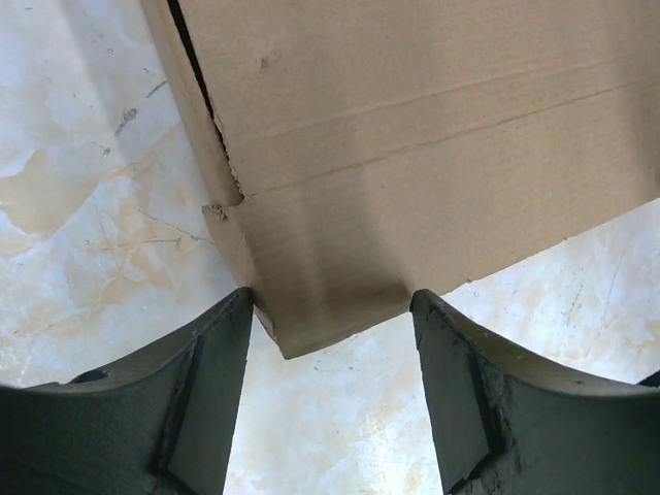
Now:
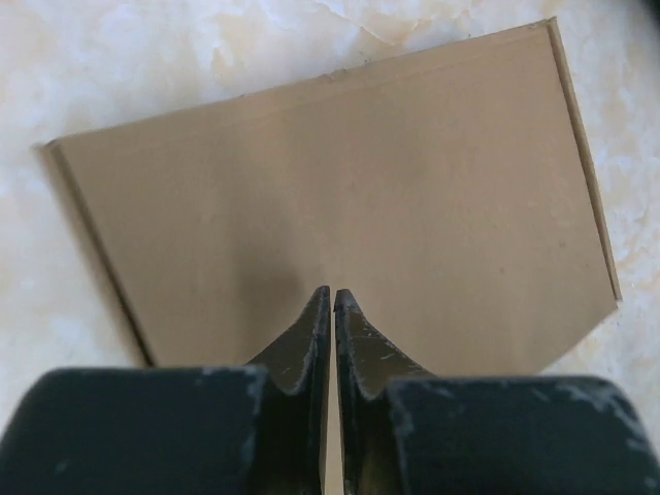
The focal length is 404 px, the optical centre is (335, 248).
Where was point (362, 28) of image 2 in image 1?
out of view
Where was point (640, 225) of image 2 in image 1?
out of view
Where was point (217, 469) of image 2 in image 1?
on the gripper
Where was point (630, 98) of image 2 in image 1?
out of view
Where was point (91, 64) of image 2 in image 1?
out of view
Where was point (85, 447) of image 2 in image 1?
on the gripper
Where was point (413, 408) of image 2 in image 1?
on the gripper
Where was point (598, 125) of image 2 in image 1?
out of view
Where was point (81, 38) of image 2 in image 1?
out of view
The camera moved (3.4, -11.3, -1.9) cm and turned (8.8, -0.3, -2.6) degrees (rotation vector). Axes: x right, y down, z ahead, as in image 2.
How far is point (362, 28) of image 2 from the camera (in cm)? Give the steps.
Same point in image 1: out of view, so can't triangulate
Depth by eye ≈ 25.1 cm
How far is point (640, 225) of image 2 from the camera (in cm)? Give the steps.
Same point in image 1: out of view, so can't triangulate
Depth by eye ≈ 36.1 cm
